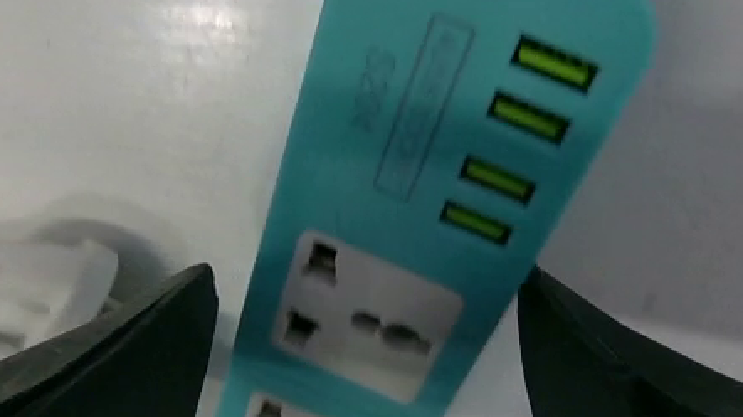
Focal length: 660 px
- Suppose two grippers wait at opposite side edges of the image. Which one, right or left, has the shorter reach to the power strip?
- Right
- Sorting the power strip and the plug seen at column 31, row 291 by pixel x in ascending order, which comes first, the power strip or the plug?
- The plug
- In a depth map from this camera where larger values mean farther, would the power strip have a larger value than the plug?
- No
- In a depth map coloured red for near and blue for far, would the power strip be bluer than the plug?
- No
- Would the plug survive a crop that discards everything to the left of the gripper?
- No
